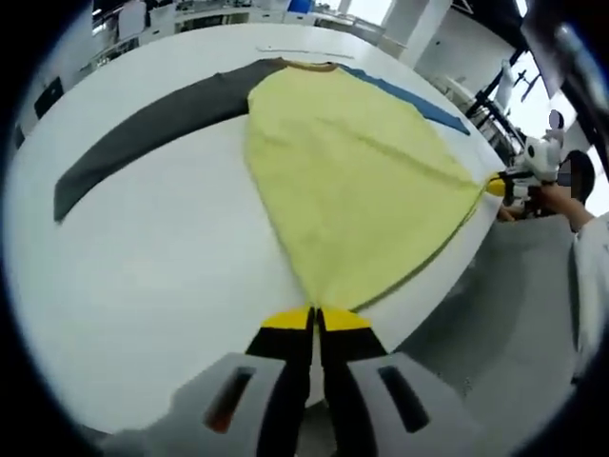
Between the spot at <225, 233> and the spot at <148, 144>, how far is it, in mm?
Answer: approximately 157 mm
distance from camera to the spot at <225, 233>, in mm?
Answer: approximately 145 mm
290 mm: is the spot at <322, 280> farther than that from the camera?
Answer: no
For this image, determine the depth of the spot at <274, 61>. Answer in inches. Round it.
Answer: approximately 12 in
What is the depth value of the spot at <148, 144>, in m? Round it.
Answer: approximately 0.16 m
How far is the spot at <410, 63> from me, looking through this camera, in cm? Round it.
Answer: approximately 296 cm
